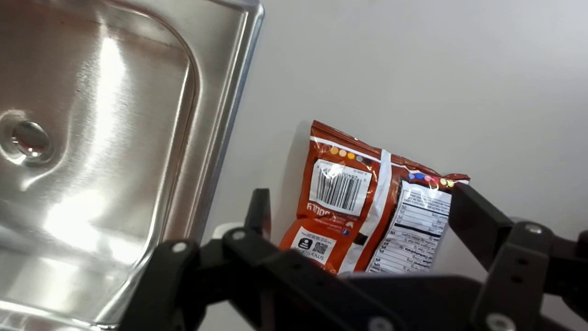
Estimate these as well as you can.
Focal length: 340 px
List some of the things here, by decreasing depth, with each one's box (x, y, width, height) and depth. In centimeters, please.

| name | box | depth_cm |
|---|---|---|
| stainless steel sink | [0, 0, 263, 330] | 26.8 |
| brown snack bag | [280, 121, 161, 153] | 24.6 |

